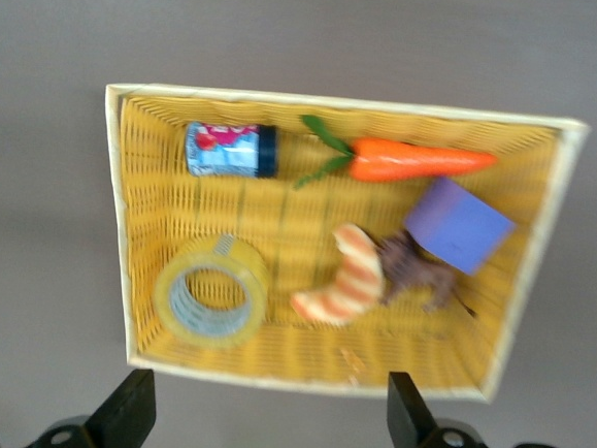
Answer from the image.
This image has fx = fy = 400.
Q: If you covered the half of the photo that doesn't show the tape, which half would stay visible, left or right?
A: Left.
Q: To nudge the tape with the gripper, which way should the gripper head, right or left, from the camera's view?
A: Left.
